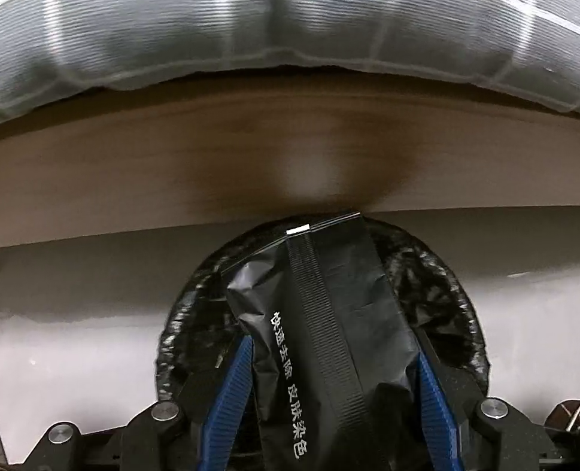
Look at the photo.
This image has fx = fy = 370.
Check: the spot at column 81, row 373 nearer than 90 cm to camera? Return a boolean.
True

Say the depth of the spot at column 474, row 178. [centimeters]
25.4

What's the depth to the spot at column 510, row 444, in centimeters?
5.6

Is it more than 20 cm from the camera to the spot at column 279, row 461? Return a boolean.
False

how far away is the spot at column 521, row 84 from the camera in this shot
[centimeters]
11.1

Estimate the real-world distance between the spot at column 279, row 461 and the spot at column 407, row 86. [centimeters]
15.6

